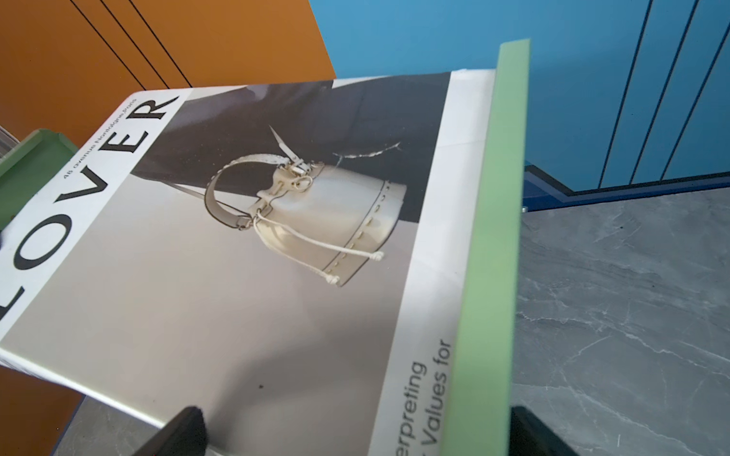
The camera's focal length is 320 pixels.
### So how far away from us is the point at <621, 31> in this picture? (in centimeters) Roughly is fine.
Roughly 35 centimeters.

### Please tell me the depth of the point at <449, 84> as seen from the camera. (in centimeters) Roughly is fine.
About 16 centimeters from the camera.

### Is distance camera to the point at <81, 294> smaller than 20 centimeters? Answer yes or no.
yes

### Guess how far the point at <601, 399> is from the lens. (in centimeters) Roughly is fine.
About 36 centimeters from the camera.

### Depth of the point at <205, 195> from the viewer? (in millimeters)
About 152 millimeters.

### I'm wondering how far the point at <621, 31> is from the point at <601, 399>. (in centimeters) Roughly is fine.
Roughly 36 centimeters.

